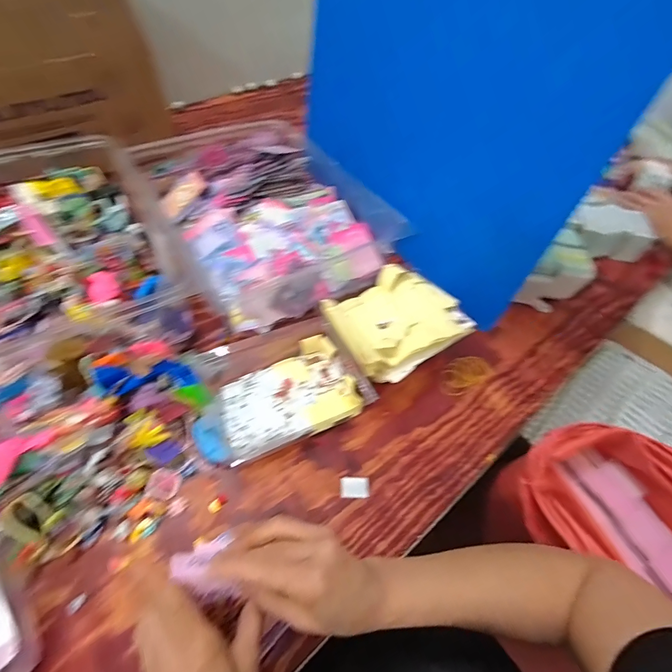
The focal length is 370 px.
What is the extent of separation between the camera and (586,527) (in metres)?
0.387

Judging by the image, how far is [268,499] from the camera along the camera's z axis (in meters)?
0.455

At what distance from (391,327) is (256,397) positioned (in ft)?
0.724

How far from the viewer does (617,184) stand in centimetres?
97.8

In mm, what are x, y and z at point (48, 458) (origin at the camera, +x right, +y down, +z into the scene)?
(-328, 140, 422)

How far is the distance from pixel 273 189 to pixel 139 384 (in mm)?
412

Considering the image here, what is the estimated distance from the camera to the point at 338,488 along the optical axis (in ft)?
1.549

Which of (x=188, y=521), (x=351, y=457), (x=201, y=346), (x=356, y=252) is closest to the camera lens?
(x=188, y=521)

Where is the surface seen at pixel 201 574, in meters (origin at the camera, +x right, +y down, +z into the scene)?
(-0.107, 0.190, 0.295)

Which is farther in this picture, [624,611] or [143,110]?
[143,110]

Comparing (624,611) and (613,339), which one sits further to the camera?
(613,339)

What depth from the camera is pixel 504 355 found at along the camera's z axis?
2.026 ft

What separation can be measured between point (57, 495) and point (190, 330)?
0.836 ft

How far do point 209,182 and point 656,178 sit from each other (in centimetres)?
94.9

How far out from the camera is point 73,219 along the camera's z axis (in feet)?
1.879

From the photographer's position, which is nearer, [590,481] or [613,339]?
[590,481]

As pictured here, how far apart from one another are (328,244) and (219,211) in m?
0.196

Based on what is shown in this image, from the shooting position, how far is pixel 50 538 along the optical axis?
392 millimetres

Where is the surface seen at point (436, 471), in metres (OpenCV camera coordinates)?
(0.133, 0.179, 0.491)

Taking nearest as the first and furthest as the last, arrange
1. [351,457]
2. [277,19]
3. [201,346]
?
1. [351,457]
2. [201,346]
3. [277,19]

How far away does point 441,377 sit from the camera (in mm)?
585

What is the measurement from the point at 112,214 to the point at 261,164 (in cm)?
27.6

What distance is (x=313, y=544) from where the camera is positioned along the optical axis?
299 millimetres
